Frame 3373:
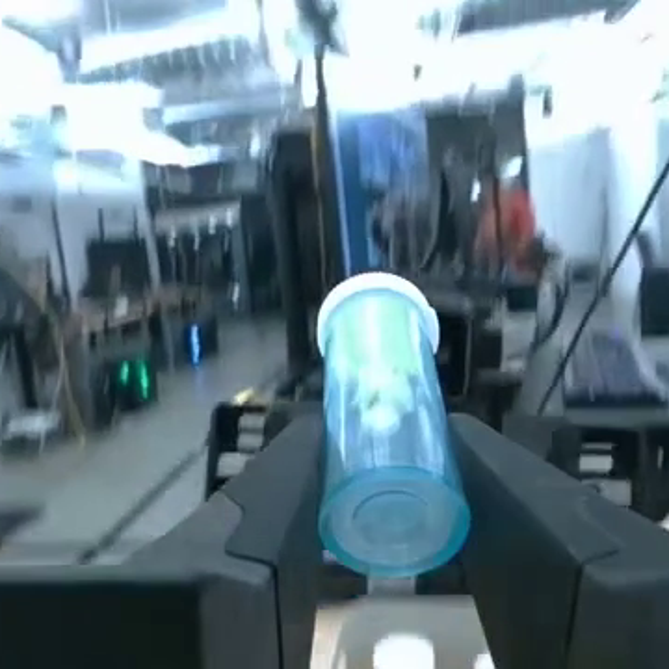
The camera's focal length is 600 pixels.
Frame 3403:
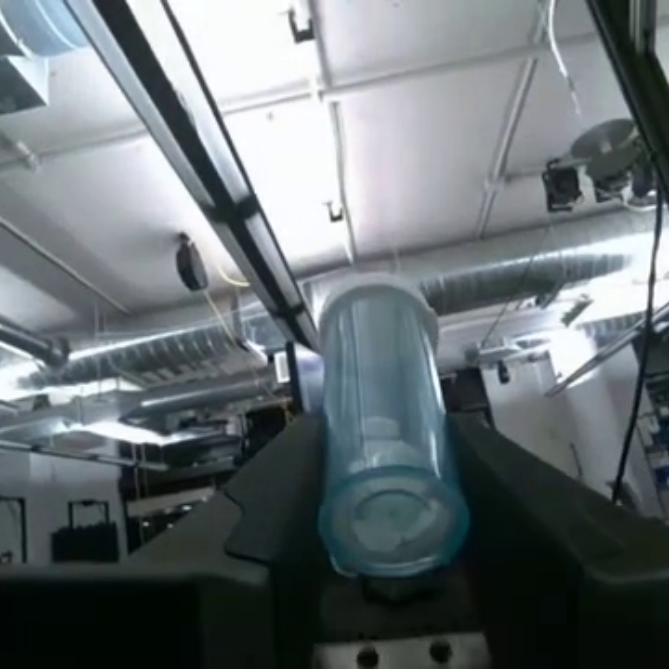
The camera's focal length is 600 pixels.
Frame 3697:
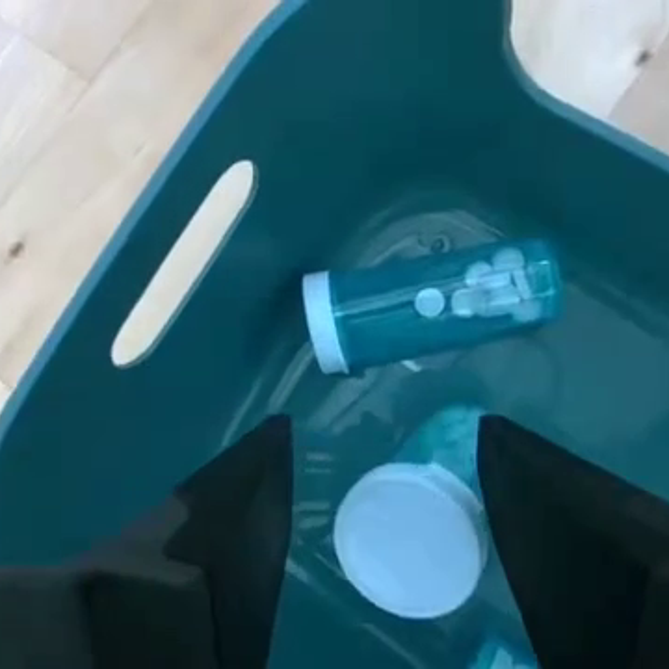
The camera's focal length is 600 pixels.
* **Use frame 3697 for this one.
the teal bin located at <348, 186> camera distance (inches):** 5.9
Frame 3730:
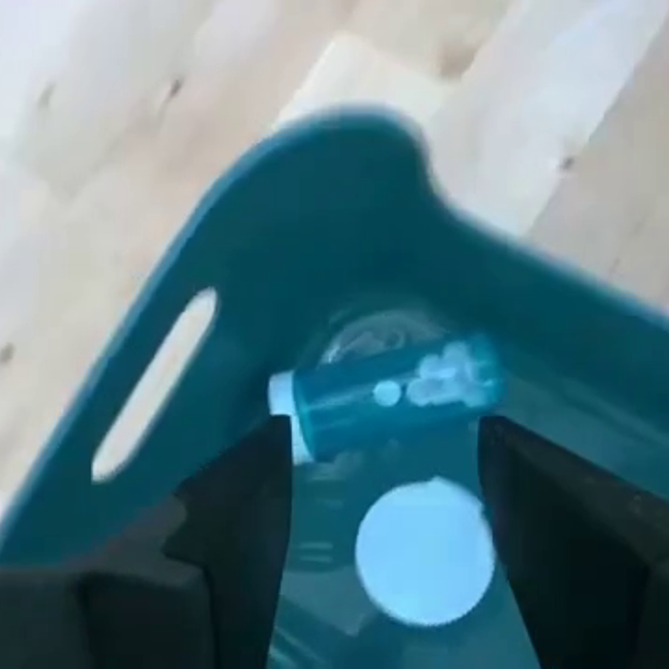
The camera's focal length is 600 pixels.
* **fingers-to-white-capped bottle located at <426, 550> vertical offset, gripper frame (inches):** down by 0.9
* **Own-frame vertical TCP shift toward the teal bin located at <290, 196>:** up
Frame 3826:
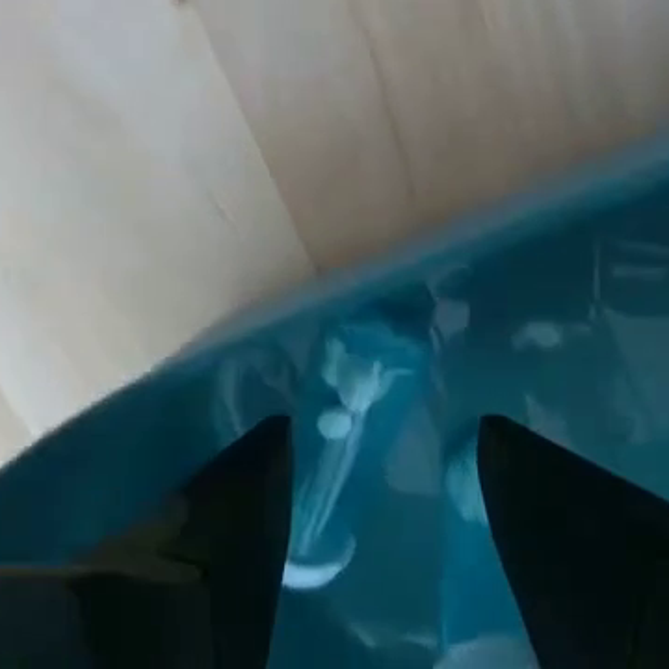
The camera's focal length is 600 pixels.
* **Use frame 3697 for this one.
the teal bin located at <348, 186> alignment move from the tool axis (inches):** left by 0.3; up by 1.6
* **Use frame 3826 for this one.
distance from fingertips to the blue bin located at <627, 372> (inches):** 2.2
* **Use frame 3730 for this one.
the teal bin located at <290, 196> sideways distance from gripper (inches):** left by 0.8
